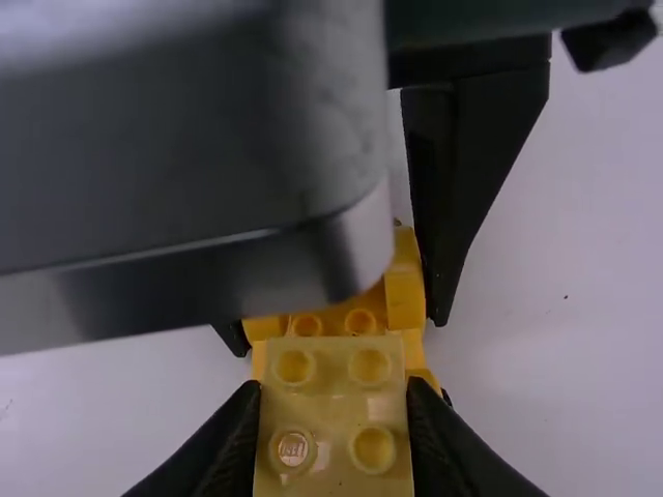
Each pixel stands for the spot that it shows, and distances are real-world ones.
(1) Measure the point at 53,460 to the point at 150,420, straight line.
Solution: 3.2 cm.
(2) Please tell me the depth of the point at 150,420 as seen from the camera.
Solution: 13.3 cm.
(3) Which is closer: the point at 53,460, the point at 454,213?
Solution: The point at 454,213.
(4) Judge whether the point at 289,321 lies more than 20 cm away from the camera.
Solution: No.
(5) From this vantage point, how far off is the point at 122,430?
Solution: 13.2 cm.
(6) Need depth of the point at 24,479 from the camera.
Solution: 12.8 cm.
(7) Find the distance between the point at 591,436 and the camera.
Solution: 12.1 cm.
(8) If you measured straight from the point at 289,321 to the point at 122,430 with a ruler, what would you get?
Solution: 6.9 cm.
